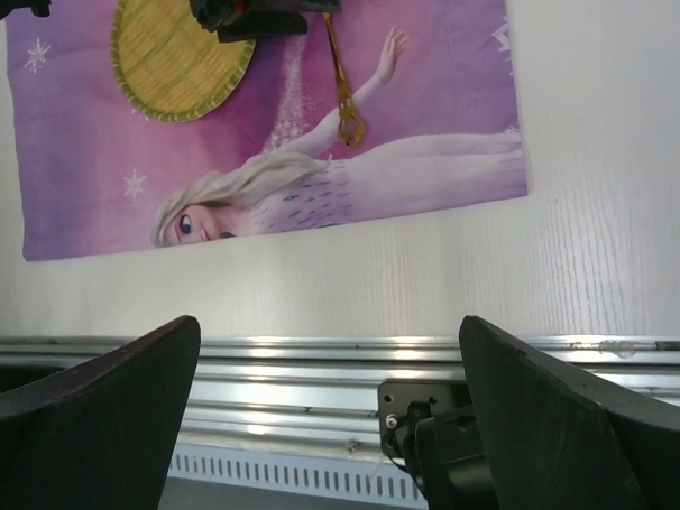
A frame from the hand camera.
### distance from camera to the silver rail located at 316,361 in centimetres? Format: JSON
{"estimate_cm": 42.8}

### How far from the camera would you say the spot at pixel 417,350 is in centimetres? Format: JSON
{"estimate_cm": 39.5}

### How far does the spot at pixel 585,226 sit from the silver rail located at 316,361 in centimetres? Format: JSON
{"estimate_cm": 26.4}

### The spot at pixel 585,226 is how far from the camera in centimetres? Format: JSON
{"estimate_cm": 34.7}

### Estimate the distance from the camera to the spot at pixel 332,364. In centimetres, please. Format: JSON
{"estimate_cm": 42.2}

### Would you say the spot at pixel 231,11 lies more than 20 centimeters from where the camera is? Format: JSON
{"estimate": true}

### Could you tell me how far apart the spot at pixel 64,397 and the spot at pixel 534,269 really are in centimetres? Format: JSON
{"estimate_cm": 35.3}

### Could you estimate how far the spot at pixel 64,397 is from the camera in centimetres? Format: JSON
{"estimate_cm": 7.6}

